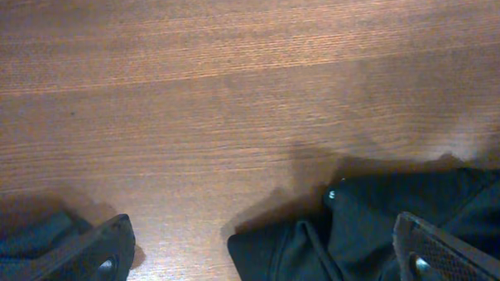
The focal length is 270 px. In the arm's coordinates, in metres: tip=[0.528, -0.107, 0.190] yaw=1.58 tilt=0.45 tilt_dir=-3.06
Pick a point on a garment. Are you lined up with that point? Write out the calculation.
Garment: at (332, 246)
Going straight down, the gripper lands at: (271, 163)
Gap right in the picture ≈ 0.058 m
Gap up in the picture ≈ -0.073 m
Picture right, in the arm's axes = (cos(yaw), sin(yaw)) = (cos(1.58), sin(1.58)) = (-0.009, 1.000)
Picture up, in the arm's axes = (-sin(yaw), cos(yaw)) = (-1.000, -0.009)
Move = gap right × picture right + gap up × picture up = 0.058 × (-0.009, 1.000) + (-0.073) × (-1.000, -0.009) = (0.072, 0.059) m
New position = tip + move = (0.528, -0.107) + (0.072, 0.059) = (0.600, -0.048) m
Length of the move = √(0.072² + 0.059²) = 0.093 m
Lined up (within 0.02 m)? 0.093 ≥ 0.02, so no
